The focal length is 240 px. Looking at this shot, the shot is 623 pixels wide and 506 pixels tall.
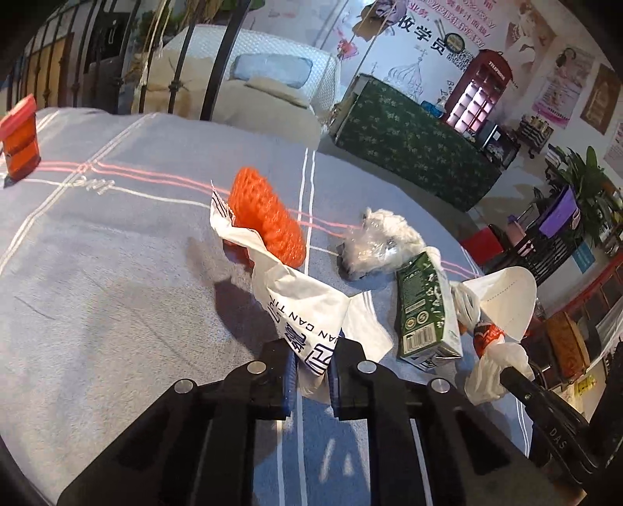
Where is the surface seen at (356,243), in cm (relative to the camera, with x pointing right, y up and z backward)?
(4.2, 1.8, -22.8)

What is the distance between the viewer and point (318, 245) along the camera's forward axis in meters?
0.25

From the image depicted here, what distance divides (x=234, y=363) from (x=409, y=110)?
85.88 inches

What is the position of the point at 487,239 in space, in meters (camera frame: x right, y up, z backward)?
(1.243, 0.161, -1.367)

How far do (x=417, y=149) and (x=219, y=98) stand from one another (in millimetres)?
1736

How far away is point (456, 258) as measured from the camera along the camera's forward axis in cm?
36.1

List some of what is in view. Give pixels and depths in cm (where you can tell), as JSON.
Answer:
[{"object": "crumpled clear wrapper", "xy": [370, 249]}, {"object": "small red container", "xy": [20, 140]}, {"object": "blue tablecloth", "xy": [97, 253]}, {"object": "orange foam net", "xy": [269, 222]}, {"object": "white paper bag", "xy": [296, 300], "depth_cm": 10.0}]

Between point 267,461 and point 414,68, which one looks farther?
point 414,68

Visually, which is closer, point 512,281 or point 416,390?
point 416,390

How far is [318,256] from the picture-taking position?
24.4 centimetres

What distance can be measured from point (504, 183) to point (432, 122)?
1.21 metres

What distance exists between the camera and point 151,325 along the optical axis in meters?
0.13

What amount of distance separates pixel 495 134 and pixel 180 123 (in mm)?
2852

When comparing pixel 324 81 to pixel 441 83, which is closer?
pixel 324 81

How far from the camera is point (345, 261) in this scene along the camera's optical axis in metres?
0.23

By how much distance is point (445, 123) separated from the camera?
5.657 ft

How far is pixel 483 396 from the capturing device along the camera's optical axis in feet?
0.52

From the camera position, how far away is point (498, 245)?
128.2 centimetres
